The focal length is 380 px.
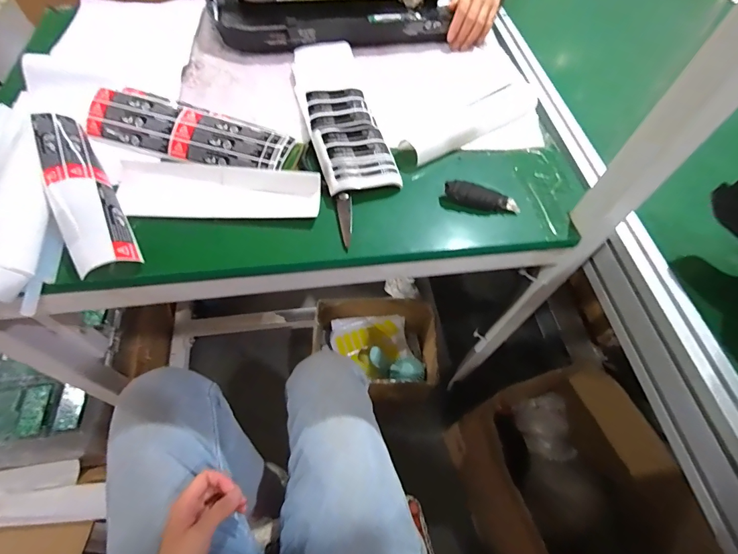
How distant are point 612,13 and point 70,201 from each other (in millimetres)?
2463

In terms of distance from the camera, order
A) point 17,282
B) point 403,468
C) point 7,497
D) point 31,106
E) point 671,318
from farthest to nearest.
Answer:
point 403,468, point 7,497, point 31,106, point 671,318, point 17,282

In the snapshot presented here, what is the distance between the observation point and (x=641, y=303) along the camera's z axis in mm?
458

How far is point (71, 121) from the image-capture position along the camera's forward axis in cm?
48.2

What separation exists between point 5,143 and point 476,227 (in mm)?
599

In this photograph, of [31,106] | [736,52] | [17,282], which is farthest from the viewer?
[31,106]

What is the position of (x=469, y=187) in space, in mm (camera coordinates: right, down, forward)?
(126, -112, 473)

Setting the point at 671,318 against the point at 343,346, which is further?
the point at 343,346

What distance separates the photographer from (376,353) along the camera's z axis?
3.531 feet

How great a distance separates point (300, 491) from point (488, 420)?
0.44m

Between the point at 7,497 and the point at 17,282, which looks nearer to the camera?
the point at 17,282

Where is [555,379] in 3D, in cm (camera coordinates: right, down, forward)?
(43.0, 23.6, 86.9)

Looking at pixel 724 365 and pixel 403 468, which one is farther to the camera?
pixel 403 468

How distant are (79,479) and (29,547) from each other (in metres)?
0.11

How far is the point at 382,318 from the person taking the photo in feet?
3.85

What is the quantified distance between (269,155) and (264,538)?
0.53 metres

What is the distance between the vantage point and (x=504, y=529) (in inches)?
33.65

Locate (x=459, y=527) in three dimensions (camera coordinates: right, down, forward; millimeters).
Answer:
(223, 615, 926)

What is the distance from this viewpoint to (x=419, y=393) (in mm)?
1014

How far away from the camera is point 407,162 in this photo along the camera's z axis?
1.690ft

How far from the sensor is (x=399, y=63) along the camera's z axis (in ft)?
2.09

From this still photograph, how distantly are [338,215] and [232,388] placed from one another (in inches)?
28.44

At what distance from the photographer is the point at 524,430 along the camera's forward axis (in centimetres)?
99.1
